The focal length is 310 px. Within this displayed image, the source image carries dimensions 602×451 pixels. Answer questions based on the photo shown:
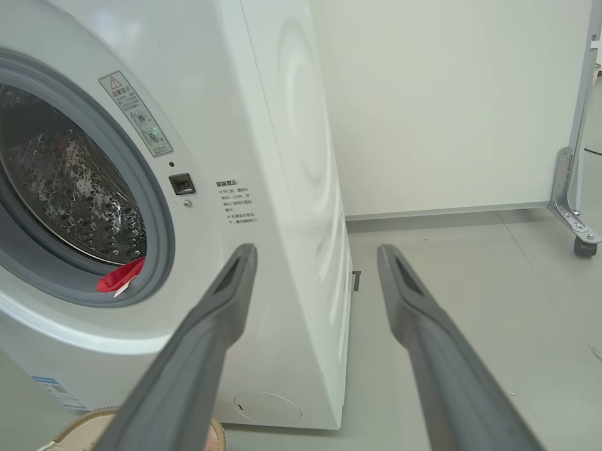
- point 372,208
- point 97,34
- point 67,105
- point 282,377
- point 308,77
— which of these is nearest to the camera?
point 97,34

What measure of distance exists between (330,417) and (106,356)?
0.35m

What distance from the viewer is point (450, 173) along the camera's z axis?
81.9cm

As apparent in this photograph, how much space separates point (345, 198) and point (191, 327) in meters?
0.85

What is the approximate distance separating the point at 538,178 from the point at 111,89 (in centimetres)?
92.9

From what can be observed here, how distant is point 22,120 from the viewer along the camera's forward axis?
0.39 m

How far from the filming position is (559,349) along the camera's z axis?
0.52m

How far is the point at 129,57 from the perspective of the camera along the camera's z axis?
0.24 m

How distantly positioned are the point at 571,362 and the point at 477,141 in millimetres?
523

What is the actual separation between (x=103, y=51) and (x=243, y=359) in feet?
1.16

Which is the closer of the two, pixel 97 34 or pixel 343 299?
pixel 97 34

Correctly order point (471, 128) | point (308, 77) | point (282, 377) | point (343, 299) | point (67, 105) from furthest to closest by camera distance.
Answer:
1. point (471, 128)
2. point (343, 299)
3. point (308, 77)
4. point (282, 377)
5. point (67, 105)

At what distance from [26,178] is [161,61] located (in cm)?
35.3

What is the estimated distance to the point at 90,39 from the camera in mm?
247

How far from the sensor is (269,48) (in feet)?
0.99

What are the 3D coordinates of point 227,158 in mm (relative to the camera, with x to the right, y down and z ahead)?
(-63, -56, 260)

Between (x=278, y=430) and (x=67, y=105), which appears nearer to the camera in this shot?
(x=67, y=105)

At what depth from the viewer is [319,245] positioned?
0.44 m

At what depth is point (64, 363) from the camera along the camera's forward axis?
1.572 feet

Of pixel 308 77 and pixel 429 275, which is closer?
pixel 308 77

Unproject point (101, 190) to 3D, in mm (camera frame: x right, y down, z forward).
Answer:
(-284, -51, 437)

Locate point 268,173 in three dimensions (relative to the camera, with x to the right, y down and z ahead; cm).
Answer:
(-3.0, -4.5, 27.0)

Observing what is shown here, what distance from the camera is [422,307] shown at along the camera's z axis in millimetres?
80
